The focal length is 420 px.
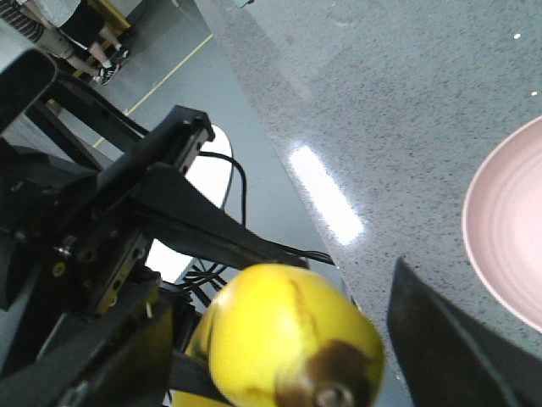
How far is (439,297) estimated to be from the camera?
0.10 metres

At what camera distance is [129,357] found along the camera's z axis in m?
0.09

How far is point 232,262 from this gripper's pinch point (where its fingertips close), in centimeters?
6.1

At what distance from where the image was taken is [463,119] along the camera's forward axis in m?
0.42

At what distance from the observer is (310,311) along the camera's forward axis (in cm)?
8.1

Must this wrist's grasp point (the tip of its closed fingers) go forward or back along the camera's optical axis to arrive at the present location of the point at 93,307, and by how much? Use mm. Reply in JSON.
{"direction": "forward", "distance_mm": 52}

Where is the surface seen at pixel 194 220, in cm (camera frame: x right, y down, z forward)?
(-3.0, 1.1, 16.7)

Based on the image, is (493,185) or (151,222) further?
(493,185)

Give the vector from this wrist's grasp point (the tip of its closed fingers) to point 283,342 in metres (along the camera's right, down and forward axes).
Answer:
(0.000, -0.005, -0.040)

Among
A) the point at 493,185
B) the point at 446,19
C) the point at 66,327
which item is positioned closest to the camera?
the point at 66,327

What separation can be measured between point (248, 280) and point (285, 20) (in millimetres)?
776

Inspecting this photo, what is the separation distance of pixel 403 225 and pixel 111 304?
0.29 meters

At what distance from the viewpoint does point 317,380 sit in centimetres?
7.0

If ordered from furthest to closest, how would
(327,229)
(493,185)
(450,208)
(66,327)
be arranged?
(327,229) > (450,208) > (493,185) > (66,327)

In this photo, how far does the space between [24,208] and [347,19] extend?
62.0 centimetres

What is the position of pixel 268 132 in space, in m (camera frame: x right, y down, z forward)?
(-0.001, -0.091, 0.622)

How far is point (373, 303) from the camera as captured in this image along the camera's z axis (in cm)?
36.8

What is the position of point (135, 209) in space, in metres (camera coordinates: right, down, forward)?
(-0.055, 0.006, 0.174)

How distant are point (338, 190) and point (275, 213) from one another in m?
1.14

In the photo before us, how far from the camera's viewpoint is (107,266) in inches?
6.91

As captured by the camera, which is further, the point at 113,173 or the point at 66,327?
the point at 113,173

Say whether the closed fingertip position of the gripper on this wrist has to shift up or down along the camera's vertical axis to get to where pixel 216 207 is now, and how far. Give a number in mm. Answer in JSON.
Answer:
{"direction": "up", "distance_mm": 26}

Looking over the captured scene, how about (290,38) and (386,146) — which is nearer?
(386,146)

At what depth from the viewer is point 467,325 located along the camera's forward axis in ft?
0.28

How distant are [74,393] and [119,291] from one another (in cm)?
12.8

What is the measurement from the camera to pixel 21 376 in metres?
0.07

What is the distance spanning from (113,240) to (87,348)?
103 millimetres
